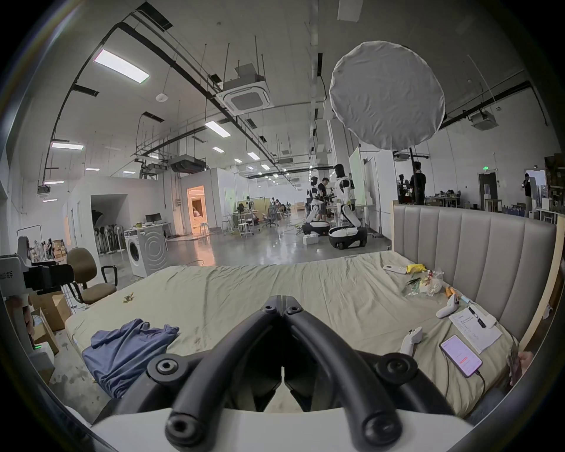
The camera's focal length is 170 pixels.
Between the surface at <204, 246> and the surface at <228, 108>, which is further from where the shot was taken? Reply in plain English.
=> Probably the surface at <204, 246>.
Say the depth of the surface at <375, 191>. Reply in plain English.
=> The depth is 3.37 m.
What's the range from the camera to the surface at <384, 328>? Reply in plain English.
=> 0.42 m or so.
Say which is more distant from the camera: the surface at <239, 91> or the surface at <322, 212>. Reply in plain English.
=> The surface at <322, 212> lies farther out.
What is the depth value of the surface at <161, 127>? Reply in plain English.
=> Roughly 5.31 m from the viewpoint.
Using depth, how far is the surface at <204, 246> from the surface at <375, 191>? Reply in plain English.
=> Estimated: 4.89 m.
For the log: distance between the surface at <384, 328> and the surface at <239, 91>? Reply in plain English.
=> Around 3.89 m, point to point.
